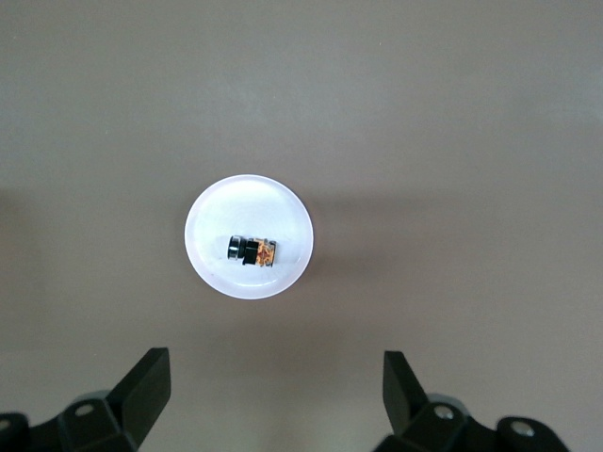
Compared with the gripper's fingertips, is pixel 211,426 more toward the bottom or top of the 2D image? bottom
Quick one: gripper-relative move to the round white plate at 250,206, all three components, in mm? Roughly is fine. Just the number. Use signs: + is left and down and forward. [63, -47, 373]
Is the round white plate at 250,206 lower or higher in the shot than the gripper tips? higher
